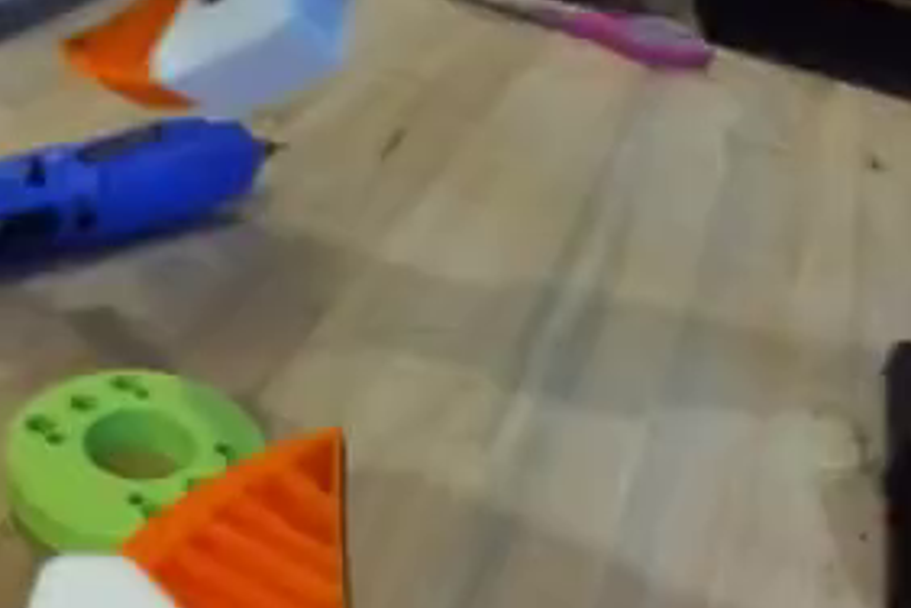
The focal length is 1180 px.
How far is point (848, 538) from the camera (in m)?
0.458
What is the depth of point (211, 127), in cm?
54.7
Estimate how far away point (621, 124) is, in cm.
75.5
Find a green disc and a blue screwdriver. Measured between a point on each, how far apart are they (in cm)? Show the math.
Green disc: pixel (130, 431), depth: about 42.0 cm
Blue screwdriver: pixel (56, 202), depth: about 49.9 cm
Offset across the image: about 10.7 cm
Depth offset = 49.9 - 42.0 = 7.9 cm
Straight-line distance = sqrt(offset across the image^2 + depth offset^2) = sqrt(10.7^2 + 7.9^2) = 13.3 cm
